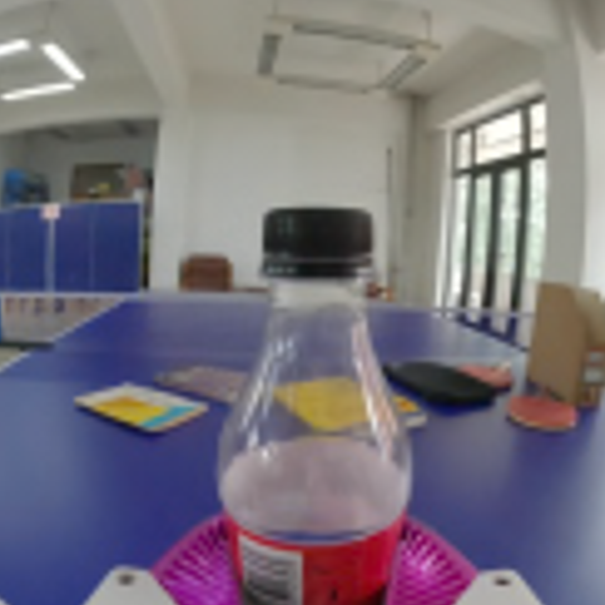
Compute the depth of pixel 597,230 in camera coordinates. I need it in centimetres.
About 267.9 centimetres

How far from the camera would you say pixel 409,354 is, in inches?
About 46.8 inches

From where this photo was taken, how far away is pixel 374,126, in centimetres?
About 631.9 centimetres

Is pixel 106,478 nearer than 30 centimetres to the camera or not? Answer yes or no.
No

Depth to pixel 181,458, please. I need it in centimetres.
About 52.6 centimetres

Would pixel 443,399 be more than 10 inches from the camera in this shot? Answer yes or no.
Yes

